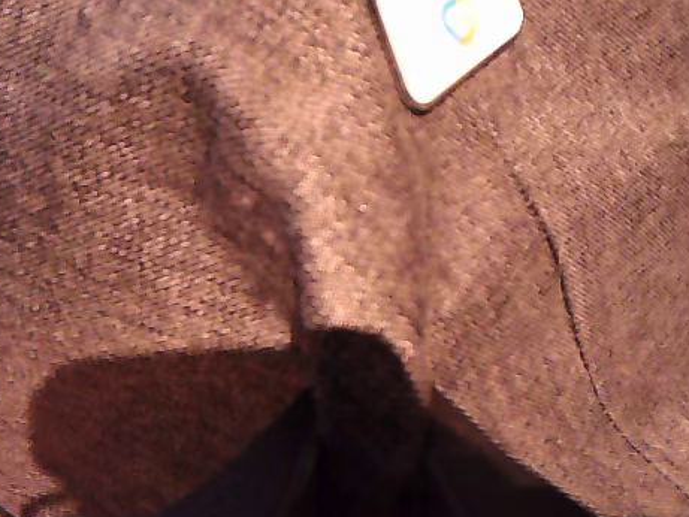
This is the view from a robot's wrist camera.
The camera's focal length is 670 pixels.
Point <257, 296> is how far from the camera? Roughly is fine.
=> 11 centimetres.
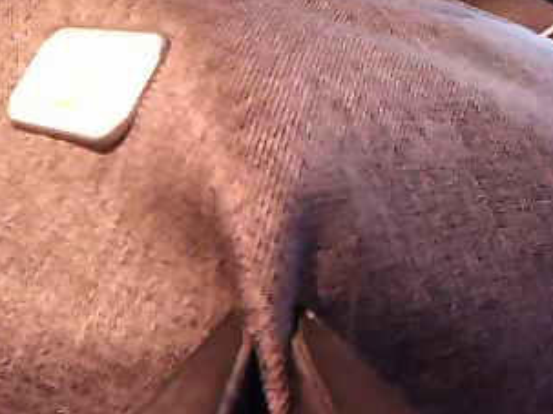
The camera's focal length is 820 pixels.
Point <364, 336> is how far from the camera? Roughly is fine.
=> 15 centimetres.
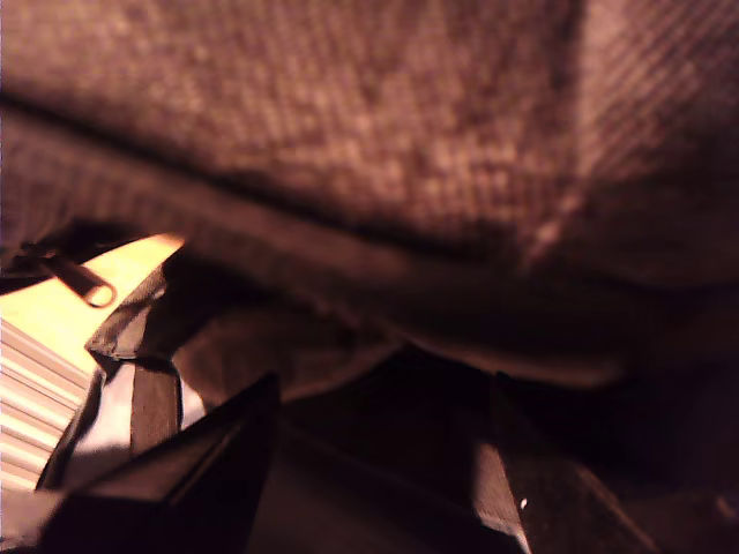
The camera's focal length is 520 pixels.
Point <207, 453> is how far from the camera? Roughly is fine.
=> 9 centimetres.
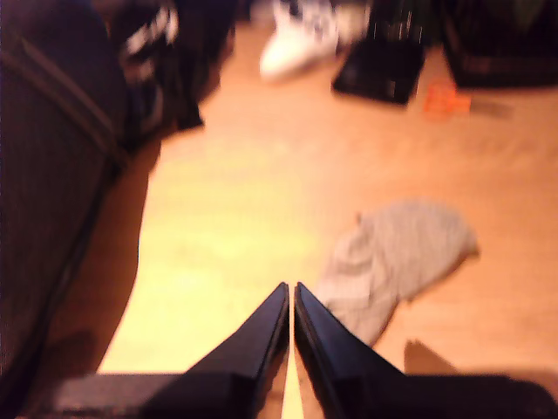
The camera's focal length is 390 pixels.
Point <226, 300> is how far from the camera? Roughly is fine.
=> 34 centimetres.
